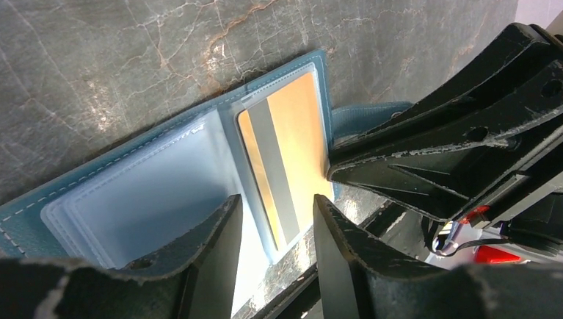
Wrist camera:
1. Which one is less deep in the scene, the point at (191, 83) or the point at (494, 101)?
The point at (191, 83)
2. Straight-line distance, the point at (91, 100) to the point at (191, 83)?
38 mm
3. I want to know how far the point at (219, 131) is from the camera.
135 mm
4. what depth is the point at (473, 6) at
365 mm
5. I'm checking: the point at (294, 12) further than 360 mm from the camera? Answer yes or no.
No
